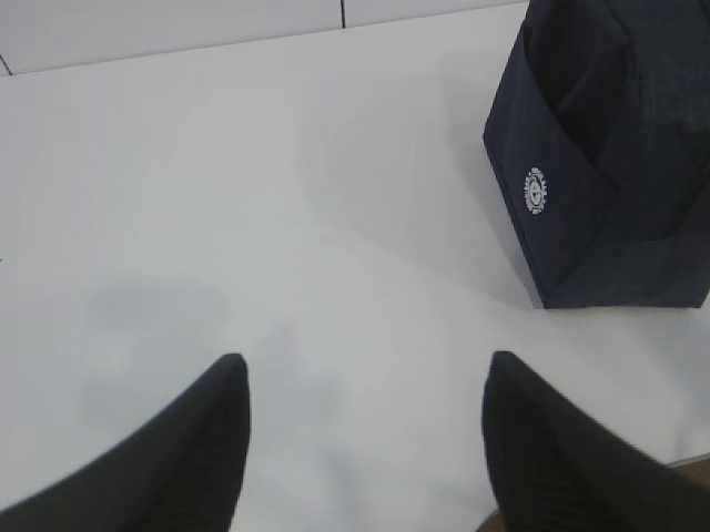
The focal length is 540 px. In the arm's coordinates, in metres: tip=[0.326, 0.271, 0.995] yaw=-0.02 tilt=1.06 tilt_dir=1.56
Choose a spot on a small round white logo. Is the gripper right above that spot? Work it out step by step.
Small round white logo: at (537, 191)
Where the gripper would land: below the picture
Gap right in the picture ≈ 0.128 m
Gap up in the picture ≈ 0.239 m
Picture right, in the arm's axes = (cos(yaw), sin(yaw)) = (cos(-0.02), sin(-0.02)) = (1.000, -0.020)
Picture up, in the arm's axes = (-sin(yaw), cos(yaw)) = (0.020, 1.000)
Move = gap right * picture right + gap up * picture up = 0.128 * (1.000, -0.020) + 0.239 * (0.020, 1.000) = (0.133, 0.236) m
Goal = tip + move = (0.326, 0.271) + (0.133, 0.236) = (0.459, 0.507) m
Length of the move = sqrt(0.133^2 + 0.236^2) = 0.271 m
Lined up (within 0.02 m)? 0.271 >= 0.02, so no
